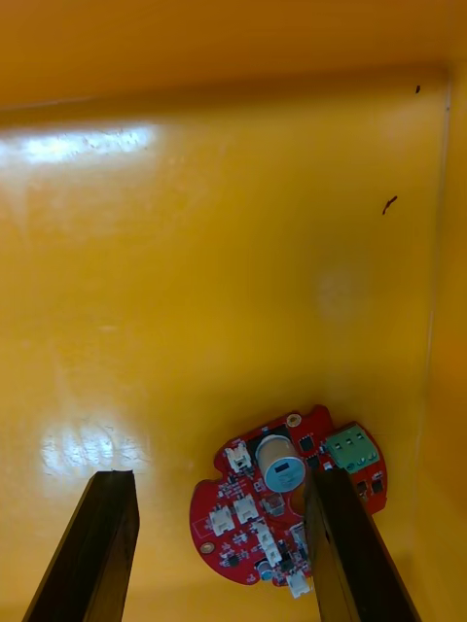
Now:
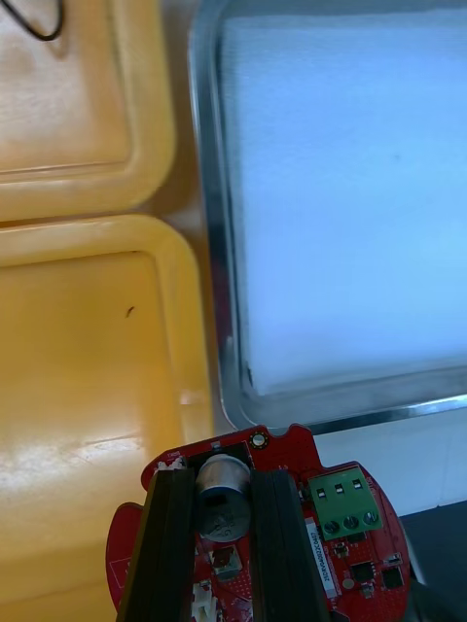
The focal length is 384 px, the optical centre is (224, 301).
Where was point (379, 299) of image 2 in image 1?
out of view
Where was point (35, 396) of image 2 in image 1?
[219, 346]
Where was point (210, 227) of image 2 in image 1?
out of view
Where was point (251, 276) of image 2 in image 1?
out of view
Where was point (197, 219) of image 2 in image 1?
out of view
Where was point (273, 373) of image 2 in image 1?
out of view
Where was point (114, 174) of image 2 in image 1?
out of view
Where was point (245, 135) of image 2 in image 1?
out of view
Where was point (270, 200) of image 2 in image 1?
out of view
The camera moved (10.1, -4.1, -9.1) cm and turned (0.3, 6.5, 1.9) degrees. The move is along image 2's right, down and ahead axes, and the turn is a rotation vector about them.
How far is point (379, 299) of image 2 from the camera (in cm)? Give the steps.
In image 1: out of view, so can't triangulate
Estimated depth ≈ 25.7 cm
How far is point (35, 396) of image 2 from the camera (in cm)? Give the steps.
In image 1: (219, 346)
Lens distortion: small
Without the rotation = (219, 346) rotated by (-0.3, -6.5, -1.9) degrees = (177, 349)
Disparity in x = 177 − 35 = 142 px
Pixels from centre = 177 − 224 = -47 px
Depth = (focal length × move right − pixels from centre × move ahead) / disparity = (384 × 10.1 − (-47) × (-9.1)) / 142 = (3878.4 − 427.7) / 142 = 3450.7 / 142 = 24.3 cm
